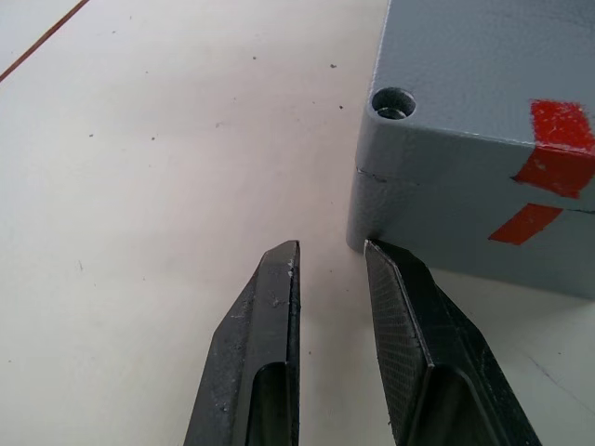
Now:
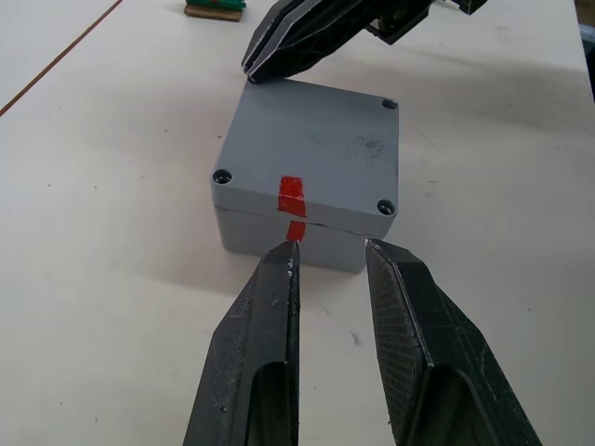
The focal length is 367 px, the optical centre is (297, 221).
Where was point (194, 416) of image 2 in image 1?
on the gripper
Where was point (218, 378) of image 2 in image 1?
on the gripper
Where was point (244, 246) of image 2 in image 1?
hidden
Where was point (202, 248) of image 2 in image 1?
[312, 247]
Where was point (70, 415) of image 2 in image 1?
out of view
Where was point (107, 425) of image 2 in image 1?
out of view
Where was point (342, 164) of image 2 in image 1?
out of view
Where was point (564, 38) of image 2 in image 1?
out of view
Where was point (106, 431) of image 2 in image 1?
out of view
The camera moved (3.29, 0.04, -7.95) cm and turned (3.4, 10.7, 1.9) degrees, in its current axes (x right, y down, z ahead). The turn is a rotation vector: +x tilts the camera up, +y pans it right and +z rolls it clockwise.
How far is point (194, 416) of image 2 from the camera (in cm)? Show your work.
Match in image 1: it moves with the camera, so can't triangulate
Depth ≈ 5.3 cm
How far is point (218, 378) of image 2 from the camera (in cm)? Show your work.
Match in image 1: it moves with the camera, so can't triangulate
Depth ≈ 5.8 cm
